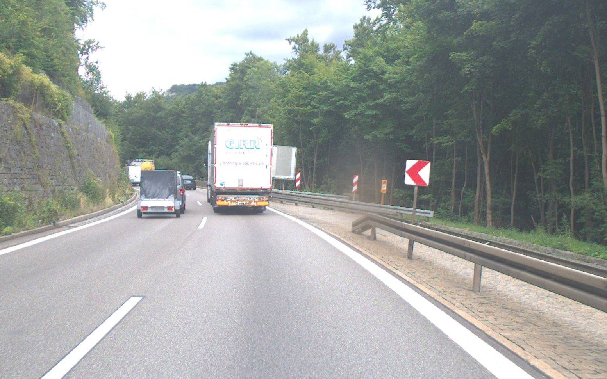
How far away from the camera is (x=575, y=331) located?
7.08 metres

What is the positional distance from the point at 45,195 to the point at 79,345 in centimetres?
1802

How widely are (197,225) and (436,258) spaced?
9749 mm

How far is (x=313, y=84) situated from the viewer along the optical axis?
51.2 metres

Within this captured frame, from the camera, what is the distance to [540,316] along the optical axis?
7.82 m

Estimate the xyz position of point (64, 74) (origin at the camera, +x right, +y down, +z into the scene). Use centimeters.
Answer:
(-1421, -652, 3718)

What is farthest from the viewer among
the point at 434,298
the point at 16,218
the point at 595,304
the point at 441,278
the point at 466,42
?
the point at 466,42

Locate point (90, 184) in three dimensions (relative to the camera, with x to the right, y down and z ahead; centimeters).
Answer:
(-982, -20, 2889)

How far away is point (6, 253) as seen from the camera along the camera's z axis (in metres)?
13.0

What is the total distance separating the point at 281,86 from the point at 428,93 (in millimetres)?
14728

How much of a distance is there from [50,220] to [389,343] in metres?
16.0

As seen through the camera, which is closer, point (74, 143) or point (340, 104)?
point (74, 143)

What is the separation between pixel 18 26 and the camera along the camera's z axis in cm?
2200

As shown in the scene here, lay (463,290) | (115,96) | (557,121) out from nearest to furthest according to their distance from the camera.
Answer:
(463,290), (557,121), (115,96)

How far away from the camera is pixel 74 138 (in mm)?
30204

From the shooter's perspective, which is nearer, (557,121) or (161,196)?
(161,196)

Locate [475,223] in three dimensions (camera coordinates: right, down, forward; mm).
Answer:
(8035, 1501, 29691)

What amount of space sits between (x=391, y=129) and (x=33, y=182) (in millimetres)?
29406

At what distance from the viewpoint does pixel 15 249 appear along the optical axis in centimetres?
1364

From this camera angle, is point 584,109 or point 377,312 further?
point 584,109

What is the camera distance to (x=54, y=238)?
16439 mm

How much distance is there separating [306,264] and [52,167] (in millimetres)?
16384

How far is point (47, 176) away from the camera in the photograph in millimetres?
22795
